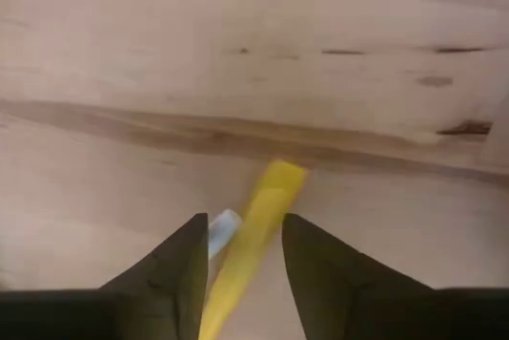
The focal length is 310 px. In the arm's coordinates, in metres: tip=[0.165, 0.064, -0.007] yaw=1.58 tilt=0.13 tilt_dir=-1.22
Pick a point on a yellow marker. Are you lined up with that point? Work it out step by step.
Yellow marker: pixel (250, 249)
Where the gripper would land: (249, 222)
Error right in the picture ≈ 0.001 m
Error up in the picture ≈ -0.011 m
Picture right, in the arm's axes = (cos(yaw), sin(yaw)) = (cos(1.58), sin(1.58)) = (-0.009, 1.000)
Picture up, in the arm's axes = (-sin(yaw), cos(yaw)) = (-1.000, -0.009)
Move = error right × picture right + error up × picture up = 0.001 × (-0.009, 1.000) + (-0.011) × (-1.000, -0.009) = (0.011, 0.001) m
Target = tip + move = (0.165, 0.064) + (0.011, 0.001) = (0.176, 0.065) m
Length of the move = √(0.011² + 0.001²) = 0.011 m
Lined up (within 0.02 m)? 0.011 < 0.02, so yes
